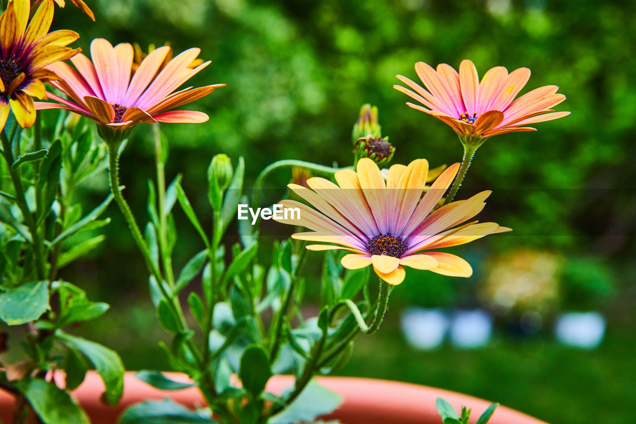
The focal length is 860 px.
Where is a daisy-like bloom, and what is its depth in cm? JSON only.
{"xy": [389, 219], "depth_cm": 23.7}
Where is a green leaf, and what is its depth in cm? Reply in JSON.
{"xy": [161, 414], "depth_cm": 30.3}
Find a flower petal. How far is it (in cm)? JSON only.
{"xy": [374, 191], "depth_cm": 23.3}
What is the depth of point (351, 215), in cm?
23.4
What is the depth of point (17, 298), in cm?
26.4
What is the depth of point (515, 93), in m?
0.24
